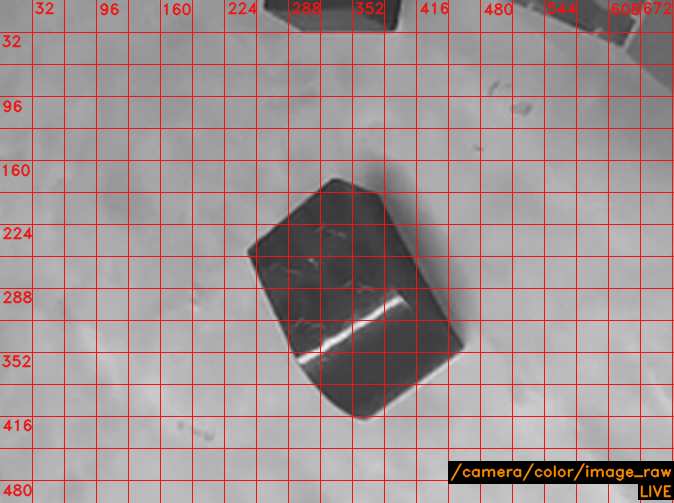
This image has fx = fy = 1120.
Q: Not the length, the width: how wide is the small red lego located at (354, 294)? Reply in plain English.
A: Probably around 4 centimeters.
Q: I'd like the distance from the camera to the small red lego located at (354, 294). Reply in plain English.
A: About 26 centimeters from the camera.
